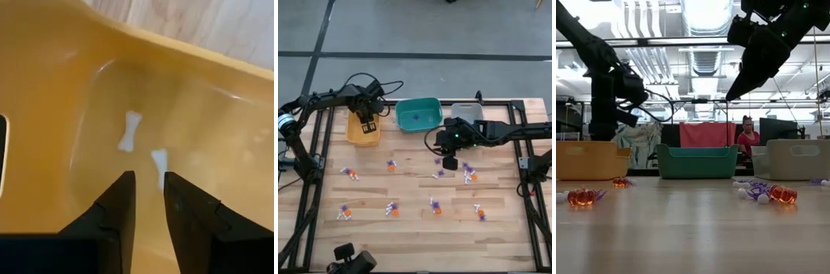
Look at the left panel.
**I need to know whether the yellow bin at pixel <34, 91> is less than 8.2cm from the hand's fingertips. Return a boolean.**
True

